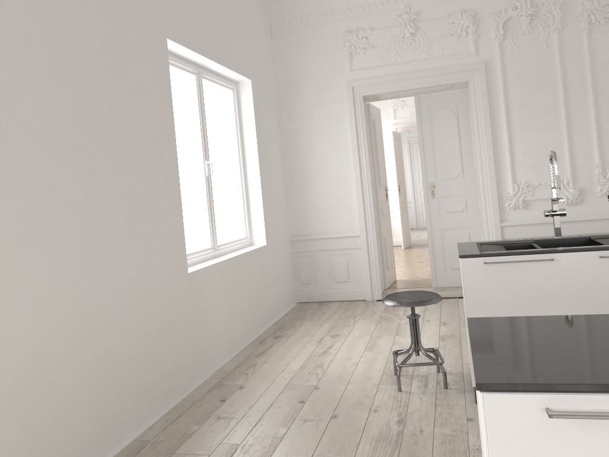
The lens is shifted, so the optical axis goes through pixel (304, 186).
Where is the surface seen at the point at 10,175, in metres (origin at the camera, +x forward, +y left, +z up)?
(2.42, 1.35, 0.05)

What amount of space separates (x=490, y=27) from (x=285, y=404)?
14.9 ft

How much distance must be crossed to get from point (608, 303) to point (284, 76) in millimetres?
4507

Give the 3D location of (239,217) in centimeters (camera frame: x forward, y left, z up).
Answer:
(559, 69, -33)

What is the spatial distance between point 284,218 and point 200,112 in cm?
199

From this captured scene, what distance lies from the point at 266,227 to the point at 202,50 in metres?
2.03

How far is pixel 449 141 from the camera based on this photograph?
649 centimetres

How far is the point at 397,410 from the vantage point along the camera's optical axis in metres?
3.13

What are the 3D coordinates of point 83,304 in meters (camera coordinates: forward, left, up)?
(2.81, 1.18, -0.63)

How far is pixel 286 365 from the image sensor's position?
4152mm

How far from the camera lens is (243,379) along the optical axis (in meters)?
3.92

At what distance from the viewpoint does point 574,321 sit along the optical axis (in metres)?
1.58

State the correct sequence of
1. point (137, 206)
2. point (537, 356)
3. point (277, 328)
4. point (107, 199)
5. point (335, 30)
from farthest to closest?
1. point (335, 30)
2. point (277, 328)
3. point (137, 206)
4. point (107, 199)
5. point (537, 356)

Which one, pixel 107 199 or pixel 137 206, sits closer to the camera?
pixel 107 199

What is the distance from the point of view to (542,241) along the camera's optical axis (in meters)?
3.47

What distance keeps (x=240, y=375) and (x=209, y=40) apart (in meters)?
2.84

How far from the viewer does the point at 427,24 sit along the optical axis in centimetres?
599

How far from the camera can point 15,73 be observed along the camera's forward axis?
8.22 feet

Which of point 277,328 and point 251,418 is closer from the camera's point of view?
point 251,418

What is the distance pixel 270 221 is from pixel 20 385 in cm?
361

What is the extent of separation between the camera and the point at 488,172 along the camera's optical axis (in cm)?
583

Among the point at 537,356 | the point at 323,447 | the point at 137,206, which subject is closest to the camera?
the point at 537,356

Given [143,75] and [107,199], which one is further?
[143,75]
